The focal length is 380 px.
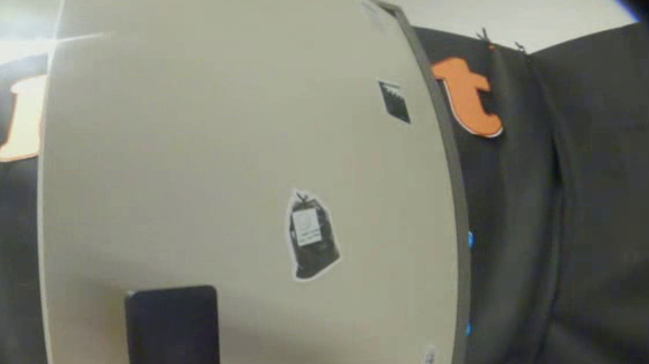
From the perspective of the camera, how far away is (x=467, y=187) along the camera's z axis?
0.910m

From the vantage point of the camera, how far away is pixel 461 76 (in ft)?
3.263

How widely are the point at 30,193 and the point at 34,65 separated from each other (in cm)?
48.3

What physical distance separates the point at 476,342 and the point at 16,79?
56.34 inches

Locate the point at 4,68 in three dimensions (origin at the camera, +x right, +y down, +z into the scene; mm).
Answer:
(-836, -471, 779)

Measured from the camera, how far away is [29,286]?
56.5 centimetres

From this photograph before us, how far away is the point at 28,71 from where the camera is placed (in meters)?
0.789

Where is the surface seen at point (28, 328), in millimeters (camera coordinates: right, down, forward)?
(-586, 314, 531)

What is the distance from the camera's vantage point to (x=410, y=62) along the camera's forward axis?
0.398 m

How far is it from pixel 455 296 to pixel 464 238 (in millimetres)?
66

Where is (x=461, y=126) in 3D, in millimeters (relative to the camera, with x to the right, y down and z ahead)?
(362, -184, 949)

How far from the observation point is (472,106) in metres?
0.970

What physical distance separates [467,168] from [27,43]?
4.218 ft

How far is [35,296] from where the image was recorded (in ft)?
1.838

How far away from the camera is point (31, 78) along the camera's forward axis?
2.552 feet

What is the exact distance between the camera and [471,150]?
3.070 ft
